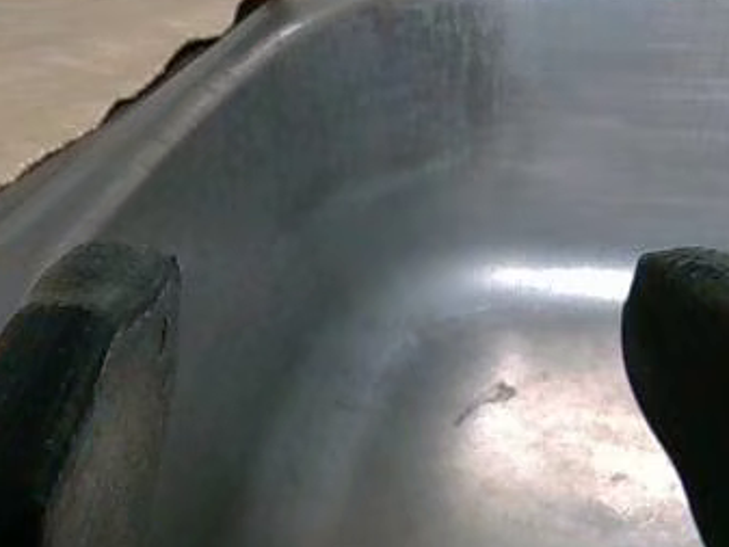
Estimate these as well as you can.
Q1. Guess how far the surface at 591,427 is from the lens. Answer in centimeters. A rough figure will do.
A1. 39 cm

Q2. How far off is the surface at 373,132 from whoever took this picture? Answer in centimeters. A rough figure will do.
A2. 40 cm

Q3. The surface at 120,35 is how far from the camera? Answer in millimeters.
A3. 343 mm

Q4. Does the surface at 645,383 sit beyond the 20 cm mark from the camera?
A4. no

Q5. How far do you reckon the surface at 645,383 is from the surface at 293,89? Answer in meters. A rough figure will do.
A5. 0.27 m

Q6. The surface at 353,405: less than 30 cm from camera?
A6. no

